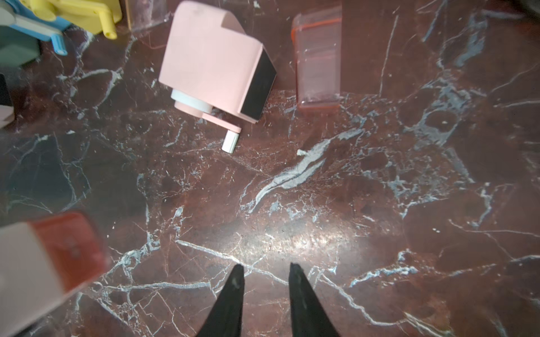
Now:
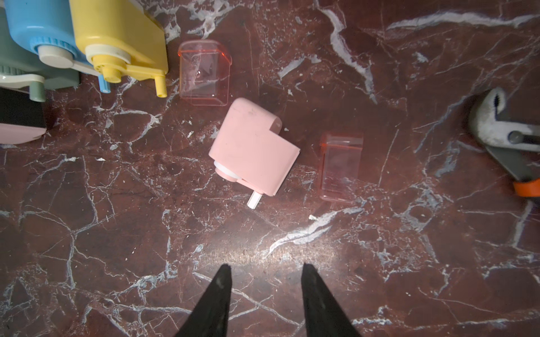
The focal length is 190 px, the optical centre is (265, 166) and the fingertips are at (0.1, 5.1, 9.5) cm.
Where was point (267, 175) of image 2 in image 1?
[227, 86]
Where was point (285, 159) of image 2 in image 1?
[246, 58]
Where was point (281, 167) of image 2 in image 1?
[242, 69]
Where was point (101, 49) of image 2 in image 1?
out of view
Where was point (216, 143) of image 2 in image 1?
[164, 63]
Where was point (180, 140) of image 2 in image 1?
[144, 93]
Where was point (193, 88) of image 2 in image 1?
[149, 26]
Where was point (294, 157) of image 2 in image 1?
[257, 57]
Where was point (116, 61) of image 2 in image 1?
out of view
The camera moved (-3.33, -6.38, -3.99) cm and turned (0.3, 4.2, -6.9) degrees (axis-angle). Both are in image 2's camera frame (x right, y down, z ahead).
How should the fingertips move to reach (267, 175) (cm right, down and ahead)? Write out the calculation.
In image 1: (227, 86)
Lens distortion: small
Corrected for the turn = (227, 86) rotated by (-0.3, -4.2, 6.9) degrees = (222, 81)
Disparity in y = 81 - 175 = -94 px
Pixels from centre = 81 - 166 = -85 px
Depth = (focal length · move down - pixels from centre · move ahead) / disparity = (190 · (-6.38) - (-85) · (-3.99)) / (-94) = (-1212.2 - 339.15) / (-94) = -1551.35 / (-94) = 16.5 cm
Right of the camera = (x - centre x) · depth / focal length = (267 - 265) · 16.5 / 190 = 0.2 cm
Down from the camera = (y - centre y) · depth / focal length = (175 - 166) · 16.5 / 190 = 0.8 cm
From the fingertips = (right, down, depth) - fingertips = (0.2, 0.8, 16.5) - (0.1, 5.1, 9.5) = (0.1, -4.3, 7.0) cm
Is that point where the fingertips would close? no
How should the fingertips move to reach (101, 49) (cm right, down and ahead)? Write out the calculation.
In image 1: out of view, so can't triangulate
Depth by eye ≈ 17.5 cm
Right of the camera ≈ -15.2 cm
Down from the camera ≈ -10.0 cm
From the fingertips = (right, down, depth) - fingertips = (-15.2, -10.0, 17.5) - (0.1, 5.1, 9.5) = (-15.3, -15.1, 8.0) cm
Is that point where the fingertips would close? no
